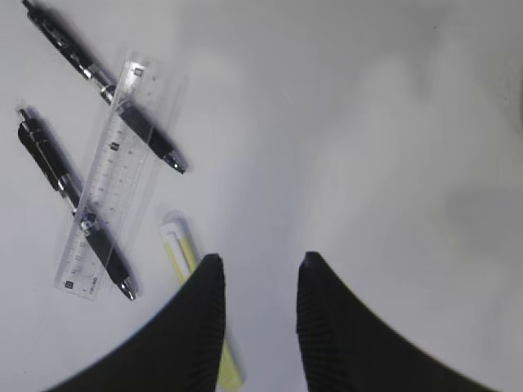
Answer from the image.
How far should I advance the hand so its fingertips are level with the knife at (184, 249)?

126mm

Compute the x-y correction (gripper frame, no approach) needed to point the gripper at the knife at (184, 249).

48mm to the left; 79mm down

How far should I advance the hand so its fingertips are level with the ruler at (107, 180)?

146mm

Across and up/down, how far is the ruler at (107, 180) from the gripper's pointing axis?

98mm to the left; 38mm down

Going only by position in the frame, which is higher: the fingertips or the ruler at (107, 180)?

the ruler at (107, 180)

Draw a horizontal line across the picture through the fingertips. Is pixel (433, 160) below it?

no

